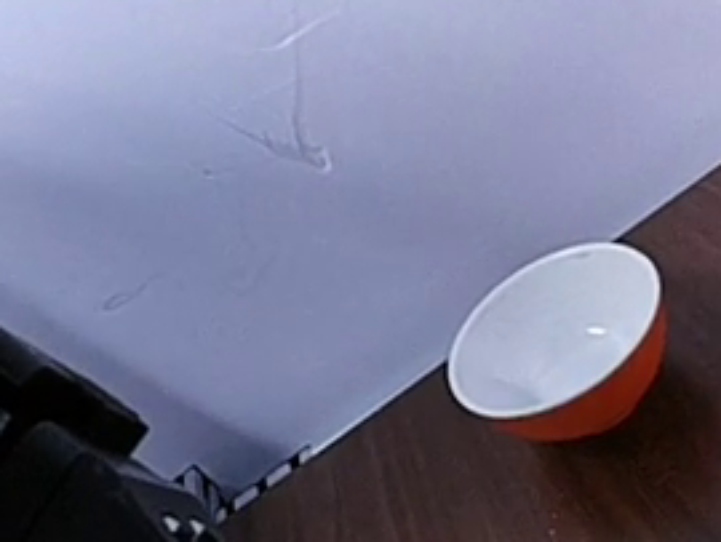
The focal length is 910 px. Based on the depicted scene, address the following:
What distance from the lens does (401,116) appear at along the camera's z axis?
584 millimetres

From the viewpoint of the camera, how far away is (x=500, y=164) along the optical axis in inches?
23.94

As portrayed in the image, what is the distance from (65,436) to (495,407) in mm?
335

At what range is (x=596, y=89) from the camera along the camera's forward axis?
23.51 inches

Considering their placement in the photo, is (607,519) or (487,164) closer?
(607,519)

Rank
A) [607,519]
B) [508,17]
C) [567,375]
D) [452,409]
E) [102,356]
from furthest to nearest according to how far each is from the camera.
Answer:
[102,356] → [508,17] → [452,409] → [567,375] → [607,519]

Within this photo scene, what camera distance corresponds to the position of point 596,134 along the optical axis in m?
0.610

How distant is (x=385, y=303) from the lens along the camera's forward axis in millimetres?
632

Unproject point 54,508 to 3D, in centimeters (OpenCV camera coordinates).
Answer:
(-4.6, 3.4, 12.7)

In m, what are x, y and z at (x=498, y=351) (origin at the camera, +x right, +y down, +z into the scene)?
(0.073, 0.042, 0.476)

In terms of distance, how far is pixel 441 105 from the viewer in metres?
0.585

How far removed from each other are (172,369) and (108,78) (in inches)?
8.15

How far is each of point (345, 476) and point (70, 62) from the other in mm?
308

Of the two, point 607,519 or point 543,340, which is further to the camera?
point 543,340

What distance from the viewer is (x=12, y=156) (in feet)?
1.804

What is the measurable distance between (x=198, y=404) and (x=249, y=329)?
68 mm

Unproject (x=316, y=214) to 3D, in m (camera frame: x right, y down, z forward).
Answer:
(-0.029, -0.037, 0.601)

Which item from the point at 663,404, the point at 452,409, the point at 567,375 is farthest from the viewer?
the point at 452,409

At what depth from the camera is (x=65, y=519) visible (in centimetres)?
12.6

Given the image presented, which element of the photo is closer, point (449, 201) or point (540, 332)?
point (540, 332)

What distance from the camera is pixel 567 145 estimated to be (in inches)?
24.01

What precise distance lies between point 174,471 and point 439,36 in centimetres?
36.3

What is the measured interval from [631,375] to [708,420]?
45mm
